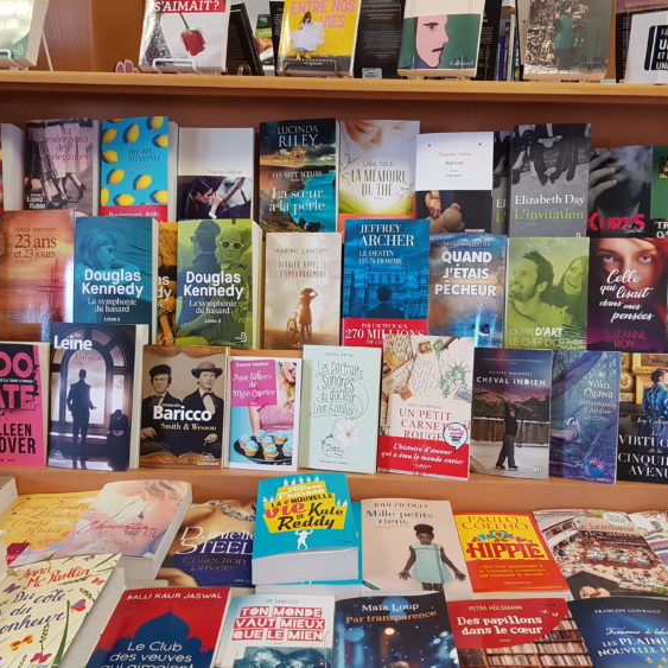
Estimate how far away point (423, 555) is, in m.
0.972
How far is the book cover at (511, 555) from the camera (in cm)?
103.3
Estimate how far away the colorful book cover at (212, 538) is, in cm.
98.8
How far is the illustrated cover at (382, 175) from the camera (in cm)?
128.8
